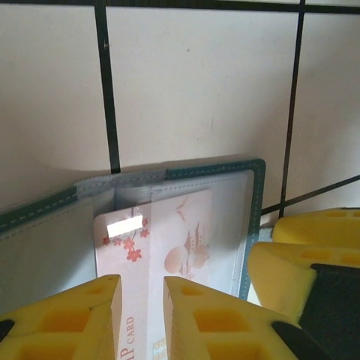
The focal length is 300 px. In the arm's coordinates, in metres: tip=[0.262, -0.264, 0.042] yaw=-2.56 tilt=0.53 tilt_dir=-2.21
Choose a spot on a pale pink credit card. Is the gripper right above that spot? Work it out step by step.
Pale pink credit card: at (162, 240)
Spot straight below the gripper: (108, 251)
Gap right in the image ≈ 0.026 m
Gap up in the image ≈ -0.002 m
Image right, in the arm's axes = (cos(yaw), sin(yaw)) = (cos(-2.56), sin(-2.56)) = (-0.836, -0.549)
Image up, in the arm's axes = (-sin(yaw), cos(yaw)) = (0.549, -0.836)
Move = gap right · image right + gap up · image up = 0.026 · (-0.836, -0.549) + (-0.002) · (0.549, -0.836) = (-0.023, -0.013) m
New position = tip + move = (0.262, -0.264) + (-0.023, -0.013) = (0.239, -0.277) m
Distance to move = √((-0.023)² + (-0.013)²) = 0.026 m
Lined up (within 0.02 m)? 0.026 ≥ 0.02, so no
